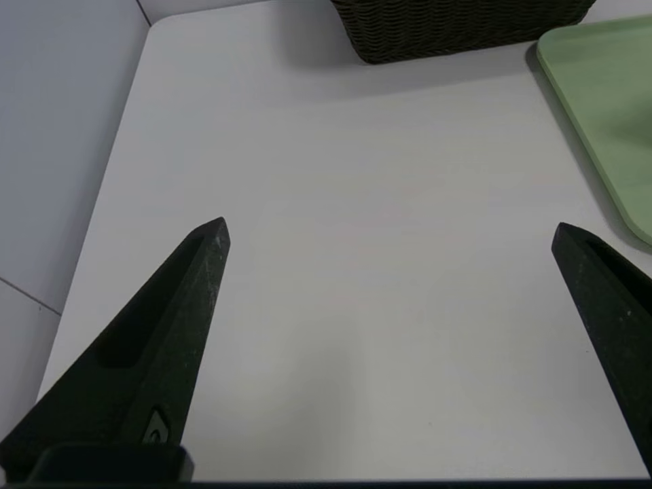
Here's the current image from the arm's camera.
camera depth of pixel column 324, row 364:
0.287 meters.
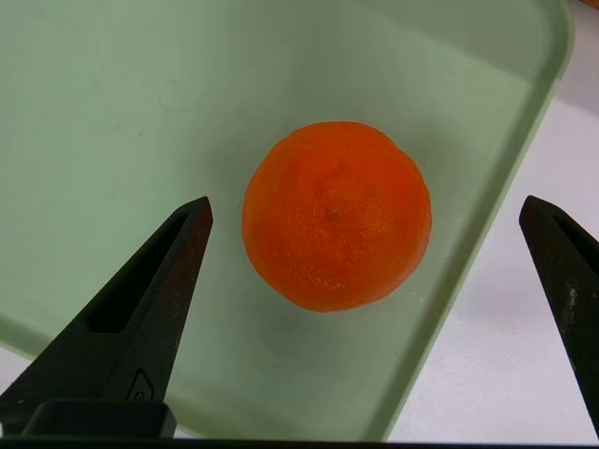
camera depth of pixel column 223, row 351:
0.211 meters.
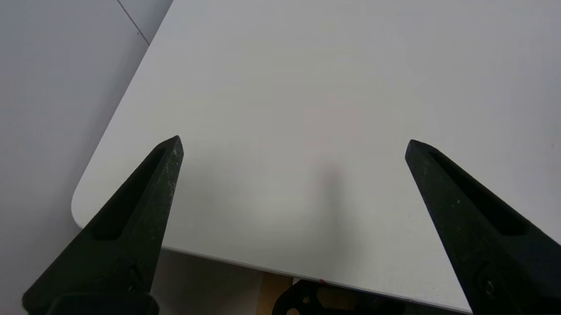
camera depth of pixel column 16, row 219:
0.206 meters.
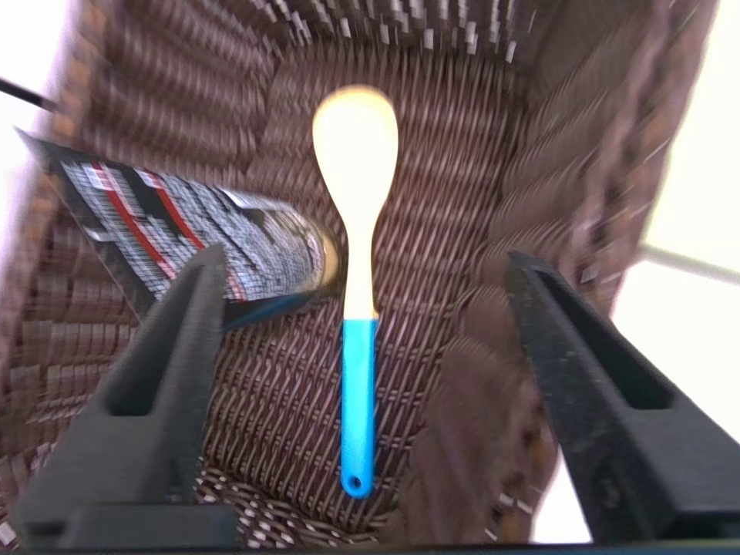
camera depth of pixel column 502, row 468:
0.133 meters.
